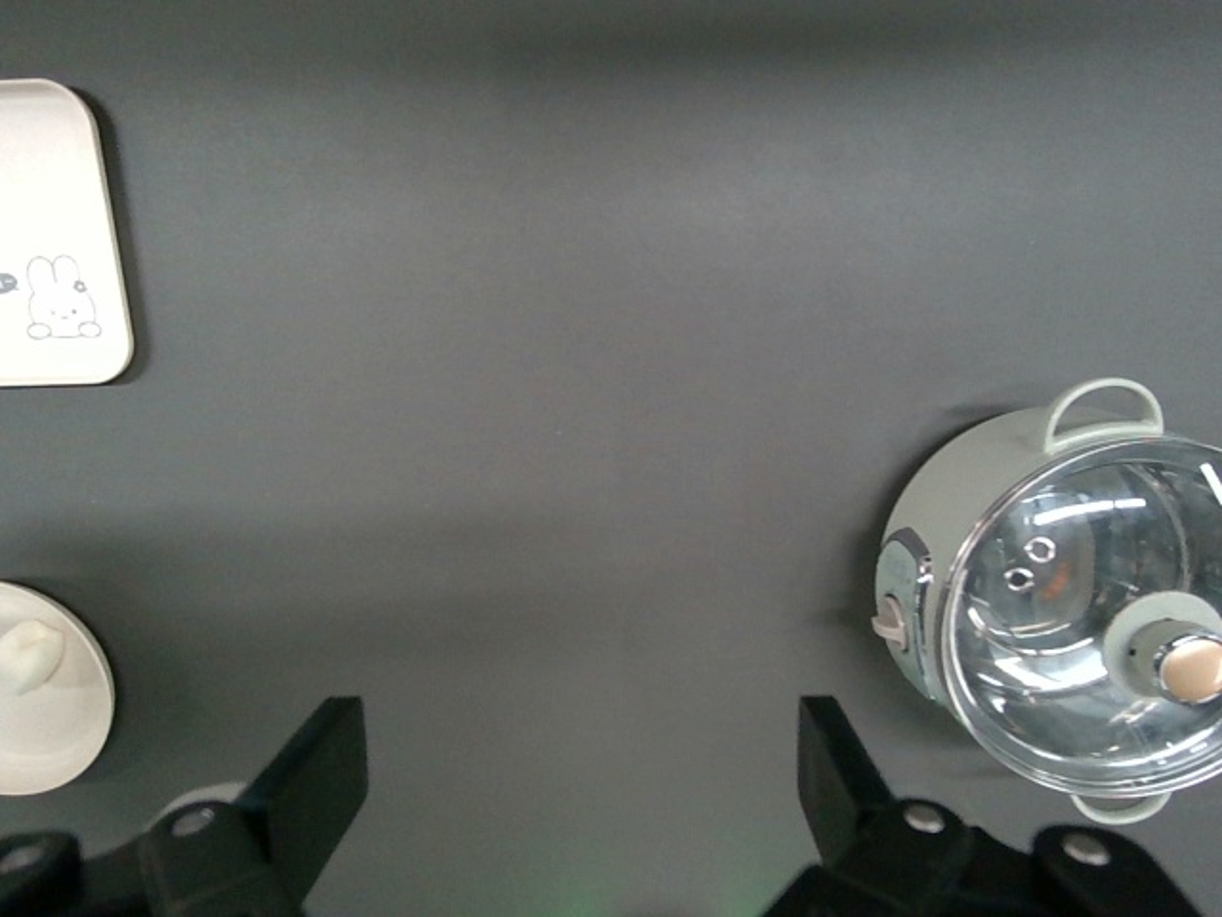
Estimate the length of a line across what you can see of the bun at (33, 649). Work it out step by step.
True span ≈ 5.6 cm
Edge pixels: (33, 621), (33, 690)
Span in pixels = 690 - 621 = 69 px
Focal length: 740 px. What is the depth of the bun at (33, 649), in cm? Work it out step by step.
Depth = focal length * true span / span in pixels = 740 * 5.6 / 69 = 60.1 cm
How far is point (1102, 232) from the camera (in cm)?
53.3
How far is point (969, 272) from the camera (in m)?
0.54
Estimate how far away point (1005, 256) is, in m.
0.54
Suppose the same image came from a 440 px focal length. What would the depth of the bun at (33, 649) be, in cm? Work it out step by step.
Depth = focal length * true span / span in pixels = 440 * 5.6 / 69 = 35.7 cm
